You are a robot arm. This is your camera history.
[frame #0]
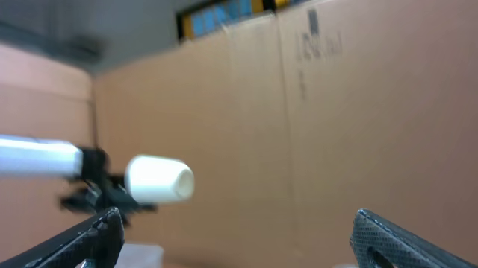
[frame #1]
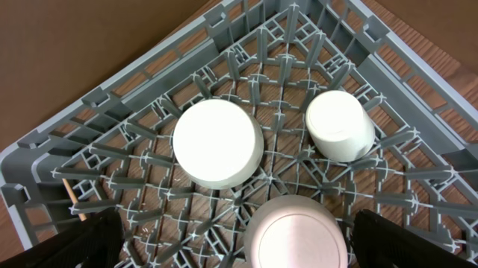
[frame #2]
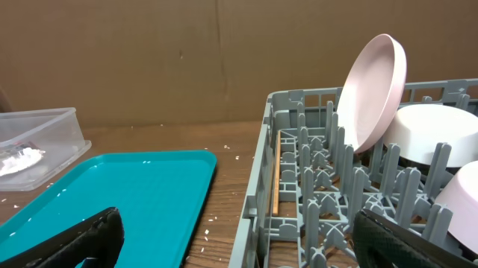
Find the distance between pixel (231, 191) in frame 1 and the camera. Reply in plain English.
The estimated depth of pixel (231, 191) in frame 1 from the camera is 34.4 centimetres.
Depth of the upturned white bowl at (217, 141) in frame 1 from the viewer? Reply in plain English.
The camera sees the upturned white bowl at (217, 141) in frame 1 at a depth of 28.0 centimetres.
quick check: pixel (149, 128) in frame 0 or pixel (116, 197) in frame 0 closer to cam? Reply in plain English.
From the camera's viewpoint, the closer of pixel (149, 128) in frame 0 and pixel (116, 197) in frame 0 is pixel (116, 197) in frame 0.
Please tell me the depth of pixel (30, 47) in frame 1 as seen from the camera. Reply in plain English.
Pixel (30, 47) in frame 1 appears at a camera distance of 29.7 centimetres.
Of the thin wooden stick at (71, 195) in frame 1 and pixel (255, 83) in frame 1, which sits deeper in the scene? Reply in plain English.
Between the thin wooden stick at (71, 195) in frame 1 and pixel (255, 83) in frame 1, the more distant from the lens is the thin wooden stick at (71, 195) in frame 1.
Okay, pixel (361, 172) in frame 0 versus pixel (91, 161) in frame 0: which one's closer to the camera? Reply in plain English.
Between pixel (91, 161) in frame 0 and pixel (361, 172) in frame 0, the nearer to the camera turns out to be pixel (91, 161) in frame 0.
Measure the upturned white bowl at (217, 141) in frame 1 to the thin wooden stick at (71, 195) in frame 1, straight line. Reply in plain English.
The distance from the upturned white bowl at (217, 141) in frame 1 to the thin wooden stick at (71, 195) in frame 1 is 25.7 centimetres.
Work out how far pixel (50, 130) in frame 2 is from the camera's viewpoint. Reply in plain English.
The camera sees pixel (50, 130) in frame 2 at a depth of 50.1 centimetres.
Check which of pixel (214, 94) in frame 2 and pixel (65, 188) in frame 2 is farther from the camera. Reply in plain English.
Between pixel (214, 94) in frame 2 and pixel (65, 188) in frame 2, the one lying at greater depth is pixel (214, 94) in frame 2.
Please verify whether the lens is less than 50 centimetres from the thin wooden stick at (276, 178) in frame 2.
yep
